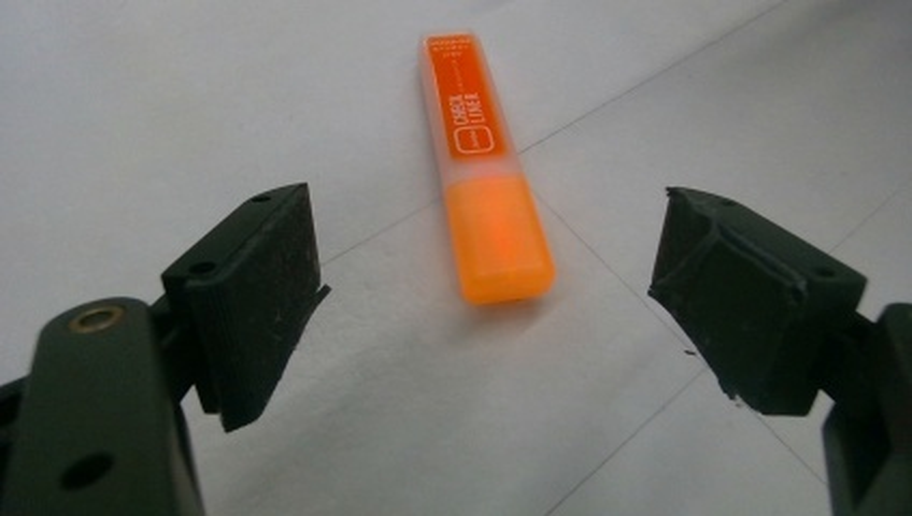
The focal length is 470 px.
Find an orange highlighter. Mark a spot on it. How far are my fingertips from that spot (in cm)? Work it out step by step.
Where the fingertips would meet: pixel (476, 237), depth ≈ 10.8 cm
Orange highlighter: pixel (504, 263), depth ≈ 12.7 cm
Ahead = object depth - fingertip depth = 12.7 - 10.8 = 1.9 cm
Right of the fingertips ≈ 0.8 cm
Down from the fingertips ≈ 0.6 cm
Distance = √(ahead² + right² + down²) = √(1.9² + 0.8² + 0.6²) = 2.1 cm
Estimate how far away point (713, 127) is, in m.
0.180
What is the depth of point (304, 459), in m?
0.117
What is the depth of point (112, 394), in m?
0.055
